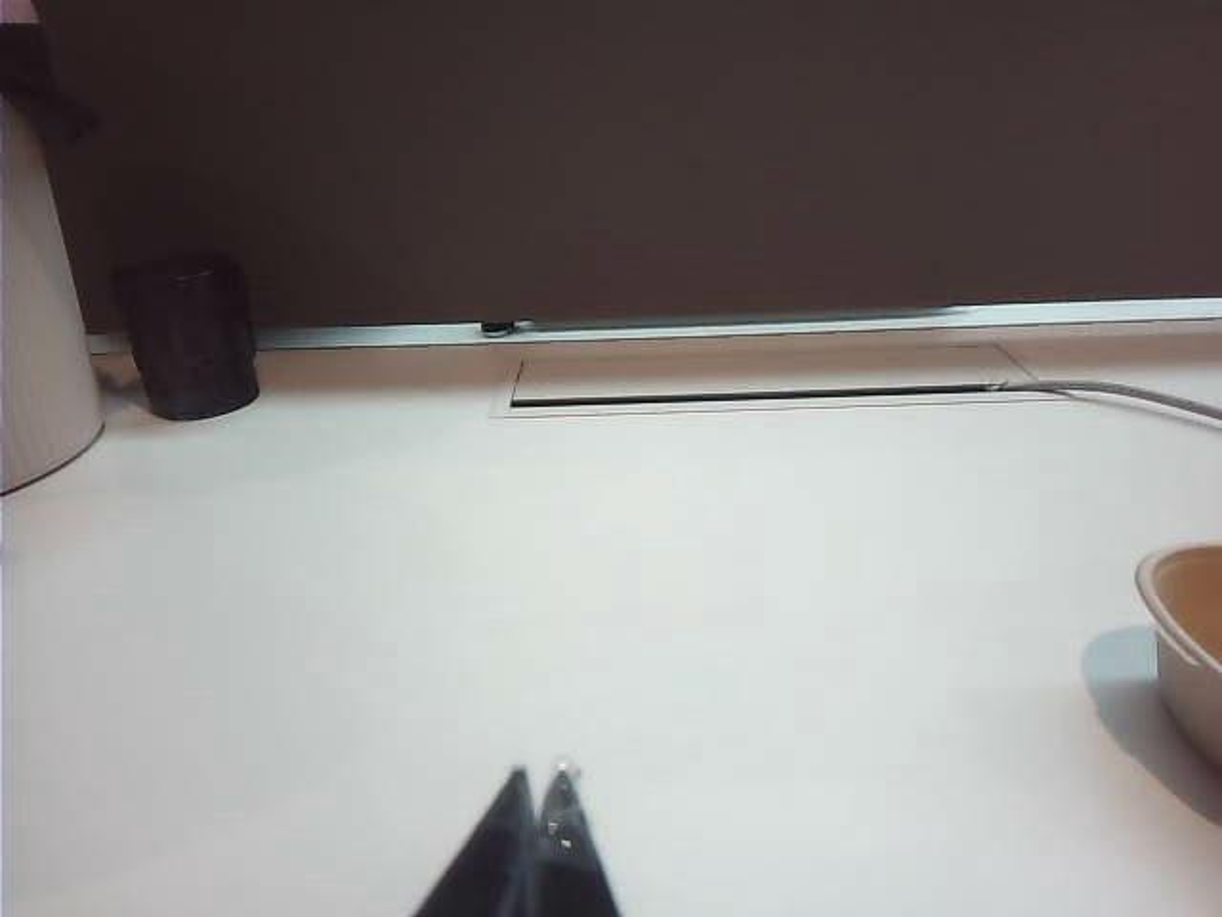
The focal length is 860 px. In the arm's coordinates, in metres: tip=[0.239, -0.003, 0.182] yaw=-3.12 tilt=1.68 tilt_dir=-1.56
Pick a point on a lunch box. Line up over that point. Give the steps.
Lunch box: at (1184, 642)
Going straight down, the gripper lands: below the picture
Error right in the picture: about 0.188 m
Error up in the picture: about 0.167 m
Picture right, in the arm's axes = (cos(yaw), sin(yaw)) = (cos(-3.12), sin(-3.12)) = (-1.000, -0.022)
Picture up, in the arm's axes = (-sin(yaw), cos(yaw)) = (0.022, -1.000)
Move = error right * picture right + error up * picture up = 0.188 * (-1.000, -0.022) + 0.167 * (0.022, -1.000) = (-0.184, -0.171) m
New position = tip + move = (0.239, -0.003) + (-0.184, -0.171) = (0.055, -0.174) m
Length of the move = sqrt((-0.184)^2 + (-0.171)^2) = 0.251 m
Lined up before the move (within 0.02 m)? 0.251 >= 0.02, so no
